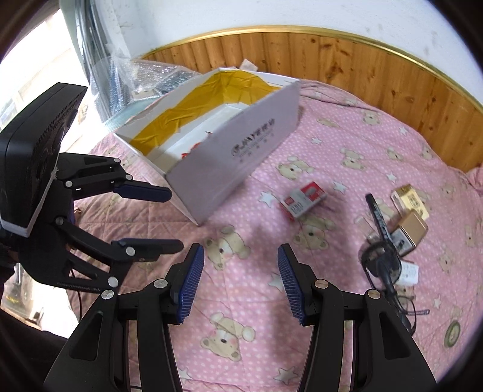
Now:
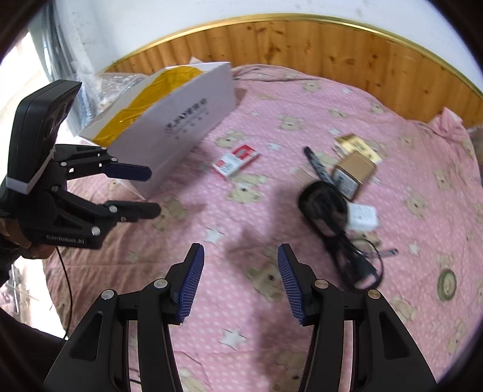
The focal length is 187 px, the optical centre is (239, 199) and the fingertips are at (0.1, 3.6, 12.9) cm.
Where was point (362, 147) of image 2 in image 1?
[416, 201]
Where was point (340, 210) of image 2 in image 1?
[394, 269]
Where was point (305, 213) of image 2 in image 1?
[365, 268]
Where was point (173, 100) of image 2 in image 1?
[244, 119]
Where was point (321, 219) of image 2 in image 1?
[379, 277]
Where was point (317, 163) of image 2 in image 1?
[379, 214]
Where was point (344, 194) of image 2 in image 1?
[396, 249]
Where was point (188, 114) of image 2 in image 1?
[256, 135]
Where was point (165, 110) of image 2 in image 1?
[235, 129]
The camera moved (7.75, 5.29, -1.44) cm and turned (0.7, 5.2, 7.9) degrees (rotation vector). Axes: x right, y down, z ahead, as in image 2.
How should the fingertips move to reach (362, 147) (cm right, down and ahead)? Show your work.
Match in image 1: (416, 201)
Lens distortion: too large to triangulate
Depth ≈ 25.1 cm
Right of the camera ≈ 20.4 cm
Down from the camera ≈ -8.7 cm
From the fingertips = (right, down, depth) − fingertips = (20.4, -8.7, 25.1) − (0.1, 3.6, 12.9) = (20.3, -12.3, 12.2) cm
Would the fingertips close on that exact spot? no
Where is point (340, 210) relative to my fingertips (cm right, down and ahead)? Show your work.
Match in image 1: (394, 269)
Lens distortion: too large to triangulate
Depth ≈ 20.3 cm
Right of the camera ≈ 12.3 cm
Down from the camera ≈ 1.3 cm
From the fingertips = (right, down, depth) − fingertips = (12.3, 1.3, 20.3) − (0.1, 3.6, 12.9) = (12.2, -2.3, 7.4) cm
Would the fingertips close on that exact spot? no
